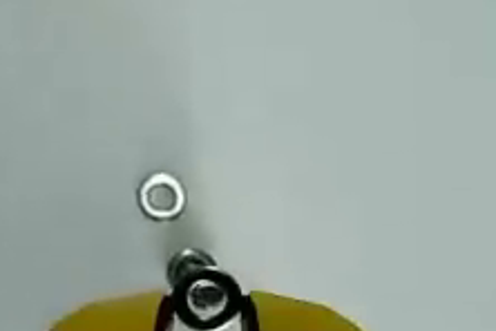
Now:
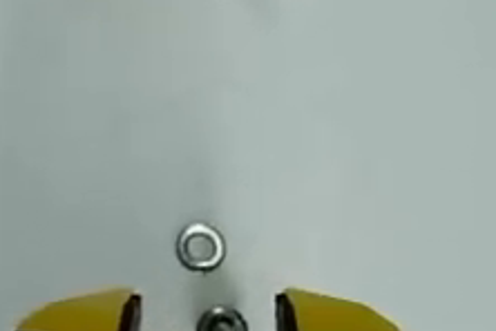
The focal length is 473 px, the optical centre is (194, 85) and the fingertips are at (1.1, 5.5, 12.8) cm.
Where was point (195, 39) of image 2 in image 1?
[142, 0]
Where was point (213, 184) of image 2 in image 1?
[170, 138]
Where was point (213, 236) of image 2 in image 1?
[173, 185]
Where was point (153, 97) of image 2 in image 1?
[106, 59]
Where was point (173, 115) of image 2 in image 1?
[126, 74]
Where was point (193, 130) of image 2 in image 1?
[146, 87]
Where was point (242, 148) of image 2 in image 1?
[194, 99]
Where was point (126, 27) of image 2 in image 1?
out of view
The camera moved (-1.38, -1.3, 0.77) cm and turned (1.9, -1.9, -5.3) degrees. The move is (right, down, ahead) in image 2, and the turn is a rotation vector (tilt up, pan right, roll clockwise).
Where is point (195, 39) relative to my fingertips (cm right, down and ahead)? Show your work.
Match in image 1: (142, 0)
Lens distortion: small
Corrected for the turn = (142, 0) rotated by (-1.9, 1.9, 5.3) degrees = (165, 13)
Shift in x = 165 − 195 = -30 px
Pixels from centre = 165 − 194 = -29 px
Depth = (focal length × move right − pixels from centre × move ahead) ÷ shift = (473 × (-1.38) − (-29) × 0.77) ÷ (-30) = (-652.74 − (-22.33)) ÷ (-30) = -630.41 ÷ (-30) = 21.0 cm
Right of the camera = (x − centre x) × depth ÷ focal length = (195 − 194) × 21.0 ÷ 473 = 0.0 cm
Down from the camera = (y − centre y) × depth ÷ focal length = (39 − 85) × 21.0 ÷ 473 = -2.0 cm
From the fingertips = (right, down, depth) − fingertips = (0.0, -2.0, 21.0) − (1.1, 5.5, 12.8) = (-1.1, -7.5, 8.2) cm
Between the fingers? no
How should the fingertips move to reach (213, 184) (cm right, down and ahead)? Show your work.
Match in image 1: (170, 138)
Lens distortion: small
Corrected for the turn = (170, 138) rotated by (-1.9, 1.9, 5.3) degrees = (180, 152)
Shift in x = 180 − 213 = -33 px
Pixels from centre = 180 − 194 = -14 px
Depth = (focal length × move right − pixels from centre × move ahead) ÷ shift = (473 × (-1.38) − (-14) × 0.77) ÷ (-33) = (-652.74 − (-10.78)) ÷ (-33) = -641.96 ÷ (-33) = 19.5 cm
Right of the camera = (x − centre x) × depth ÷ focal length = (213 − 194) × 19.5 ÷ 473 = 0.8 cm
Down from the camera = (y − centre y) × depth ÷ focal length = (184 − 85) × 19.5 ÷ 473 = 4.1 cm
From the fingertips = (right, down, depth) − fingertips = (0.8, 4.1, 19.5) − (1.1, 5.5, 12.8) = (-0.3, -1.4, 6.7) cm
Between the fingers? no
